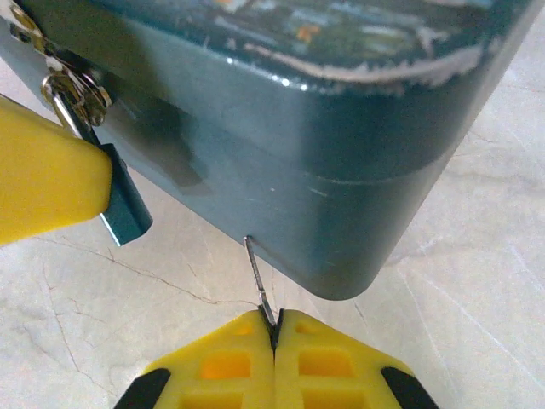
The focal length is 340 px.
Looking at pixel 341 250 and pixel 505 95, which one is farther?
pixel 505 95

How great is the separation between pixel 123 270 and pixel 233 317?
2.41 inches

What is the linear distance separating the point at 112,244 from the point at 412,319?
139mm

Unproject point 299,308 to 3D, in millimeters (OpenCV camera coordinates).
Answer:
(12, 40, 131)

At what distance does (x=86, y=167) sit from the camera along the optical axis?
0.239 feet

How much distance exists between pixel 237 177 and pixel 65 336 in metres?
0.142

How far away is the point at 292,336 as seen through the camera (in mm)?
75

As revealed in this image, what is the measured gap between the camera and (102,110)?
8.6 centimetres

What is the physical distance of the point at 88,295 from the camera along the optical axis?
0.162 meters

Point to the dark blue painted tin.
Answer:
(281,154)

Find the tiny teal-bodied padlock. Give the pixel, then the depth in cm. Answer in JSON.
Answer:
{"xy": [126, 210], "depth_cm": 8.3}

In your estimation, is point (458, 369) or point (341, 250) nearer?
point (341, 250)

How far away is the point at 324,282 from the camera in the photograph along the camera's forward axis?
0.087 meters

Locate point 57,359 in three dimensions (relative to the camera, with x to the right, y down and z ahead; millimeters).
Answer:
(-100, 73, 157)

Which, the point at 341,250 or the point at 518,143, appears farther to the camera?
the point at 518,143

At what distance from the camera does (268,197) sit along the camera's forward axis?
0.069 meters

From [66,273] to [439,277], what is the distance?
0.172m

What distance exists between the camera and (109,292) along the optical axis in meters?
0.159

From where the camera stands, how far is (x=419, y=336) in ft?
0.380

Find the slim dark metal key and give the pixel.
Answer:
(258,274)
